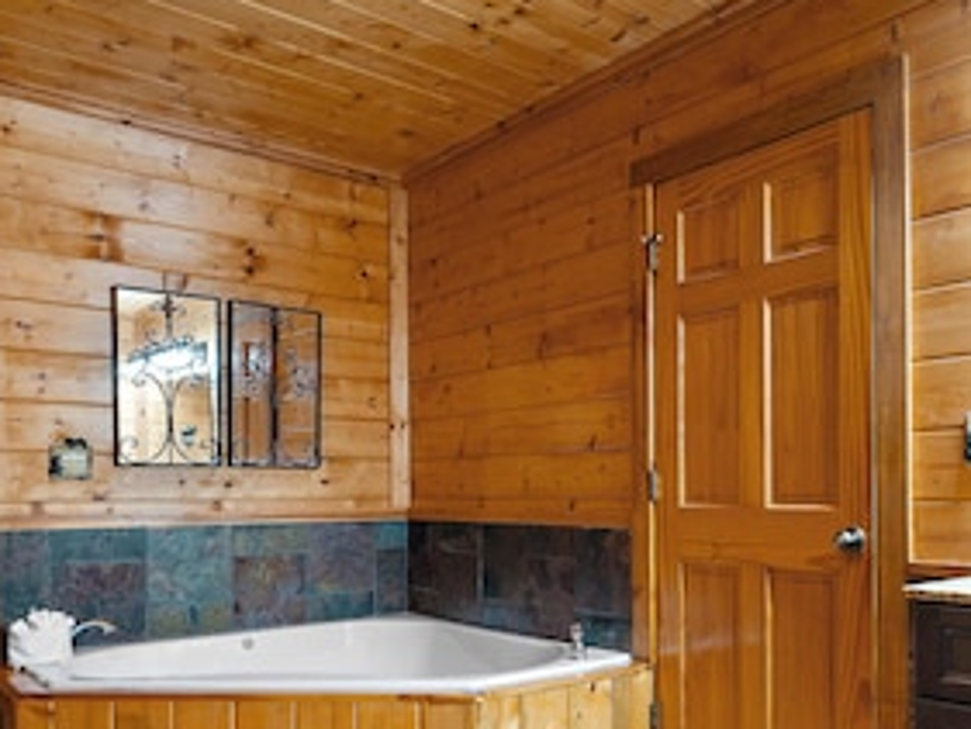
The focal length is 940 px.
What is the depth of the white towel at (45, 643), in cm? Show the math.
Opposite edges: (6, 639), (74, 639)
True size ≈ 22.1 cm
Size in the image = 74 − 6 = 68 px
Distance = focal length × true size ÷ size in the image = 940 × 22.1 ÷ 68 = 305.5 cm
